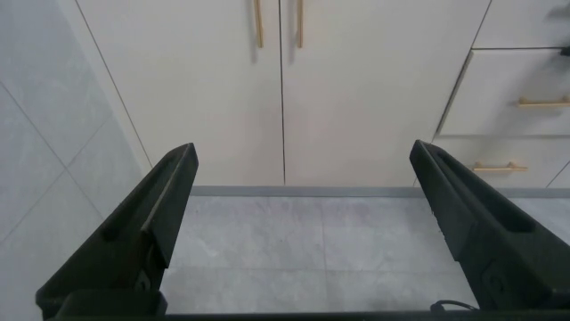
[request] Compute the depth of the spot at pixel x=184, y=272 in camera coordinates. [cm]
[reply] I'd say 78.9 centimeters.
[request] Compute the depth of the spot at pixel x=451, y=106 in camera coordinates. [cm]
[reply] I'd say 67.9 centimeters.
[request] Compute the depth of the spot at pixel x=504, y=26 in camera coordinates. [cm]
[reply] I'd say 55.3 centimeters.
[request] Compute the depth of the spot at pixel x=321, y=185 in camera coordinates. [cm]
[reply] I'd say 89.2 centimeters.
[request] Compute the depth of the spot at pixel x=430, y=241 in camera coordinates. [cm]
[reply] I'd say 85.4 centimeters.
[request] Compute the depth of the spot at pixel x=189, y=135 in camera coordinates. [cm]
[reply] I'd say 75.4 centimeters.
